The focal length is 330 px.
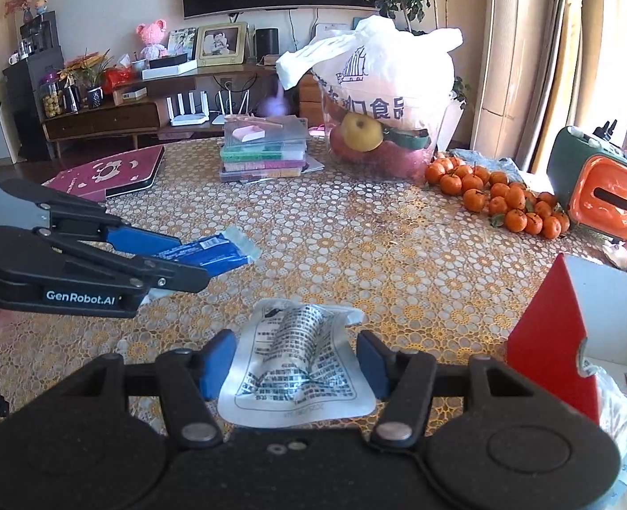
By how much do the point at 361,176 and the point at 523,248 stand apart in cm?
27.6

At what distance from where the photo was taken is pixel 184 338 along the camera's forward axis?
27.7 cm

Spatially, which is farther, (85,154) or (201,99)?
(85,154)

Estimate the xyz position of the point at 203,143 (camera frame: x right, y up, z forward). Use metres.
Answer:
(-0.230, 0.236, 0.644)

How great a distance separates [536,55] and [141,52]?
2258 mm

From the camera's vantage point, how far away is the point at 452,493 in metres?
0.039

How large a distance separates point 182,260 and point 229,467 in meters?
0.171

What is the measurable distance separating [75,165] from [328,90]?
2.224 meters

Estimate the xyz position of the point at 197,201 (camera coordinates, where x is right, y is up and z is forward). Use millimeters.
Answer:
(-170, 79, 460)

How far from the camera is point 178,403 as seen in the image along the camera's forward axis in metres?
0.062

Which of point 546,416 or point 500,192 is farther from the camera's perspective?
point 500,192

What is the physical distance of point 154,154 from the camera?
1.814 feet

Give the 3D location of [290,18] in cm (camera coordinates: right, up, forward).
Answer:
(-11.4, 135.8, 154.3)

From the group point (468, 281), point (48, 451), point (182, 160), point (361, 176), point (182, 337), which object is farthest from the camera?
point (182, 160)

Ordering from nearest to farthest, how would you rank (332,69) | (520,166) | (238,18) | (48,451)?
1. (48,451)
2. (332,69)
3. (520,166)
4. (238,18)

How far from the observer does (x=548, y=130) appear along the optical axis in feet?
3.556

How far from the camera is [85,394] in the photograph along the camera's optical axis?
6.4 centimetres

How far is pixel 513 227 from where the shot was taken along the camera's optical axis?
1.338 ft

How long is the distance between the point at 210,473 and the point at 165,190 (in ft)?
1.700

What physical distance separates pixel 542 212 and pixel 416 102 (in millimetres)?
257

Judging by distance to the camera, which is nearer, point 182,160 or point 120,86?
point 182,160

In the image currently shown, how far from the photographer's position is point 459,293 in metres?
0.327

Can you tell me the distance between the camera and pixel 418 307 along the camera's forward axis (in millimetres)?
312
